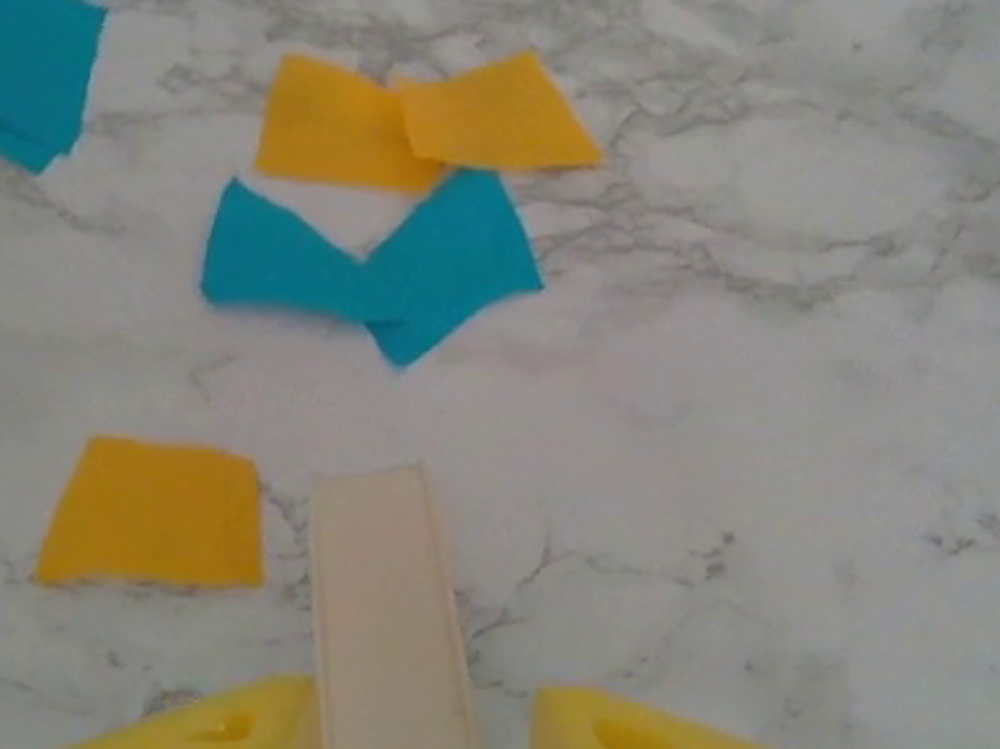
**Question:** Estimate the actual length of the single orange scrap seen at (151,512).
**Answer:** 5.2 centimeters

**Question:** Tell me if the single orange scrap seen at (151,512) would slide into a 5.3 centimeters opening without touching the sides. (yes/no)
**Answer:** yes

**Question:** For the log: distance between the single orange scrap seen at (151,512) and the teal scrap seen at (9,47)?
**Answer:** 15.9 centimeters

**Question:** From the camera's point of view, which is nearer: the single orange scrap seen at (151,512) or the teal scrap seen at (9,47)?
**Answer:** the single orange scrap

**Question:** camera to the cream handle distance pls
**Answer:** 9.4 centimeters

